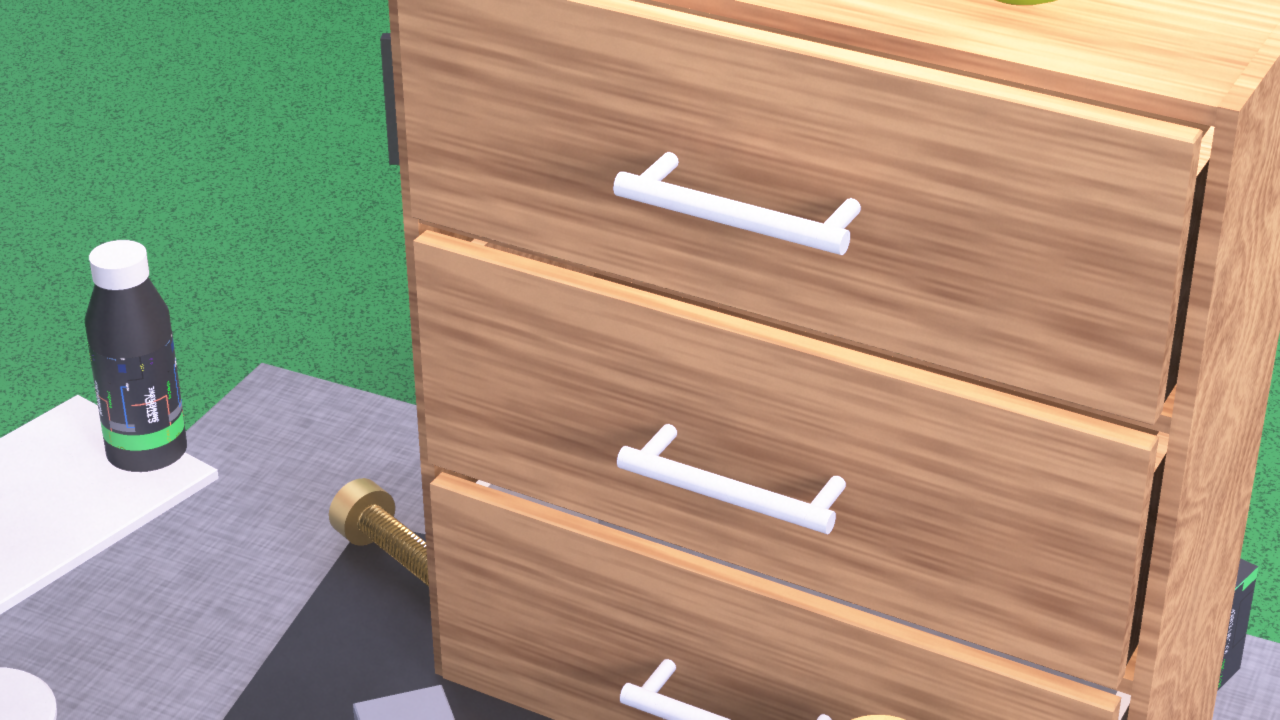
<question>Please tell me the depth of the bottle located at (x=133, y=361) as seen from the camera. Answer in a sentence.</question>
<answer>The distance from the camera to the bottle located at (x=133, y=361) is 4.1 feet.</answer>
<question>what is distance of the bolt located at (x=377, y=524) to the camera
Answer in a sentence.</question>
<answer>The camera sees the bolt located at (x=377, y=524) at a depth of 4.7 feet.</answer>
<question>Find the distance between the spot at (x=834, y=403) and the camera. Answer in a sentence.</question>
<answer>Along the camera's viewing axis, the spot at (x=834, y=403) is 3.6 feet out.</answer>
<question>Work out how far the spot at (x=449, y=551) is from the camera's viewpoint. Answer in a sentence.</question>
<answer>Measured from the camera, the spot at (x=449, y=551) is 4.2 feet away.</answer>
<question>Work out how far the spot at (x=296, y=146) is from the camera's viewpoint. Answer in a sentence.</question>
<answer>The camera's distance to the spot at (x=296, y=146) comes out to 10.8 feet.</answer>
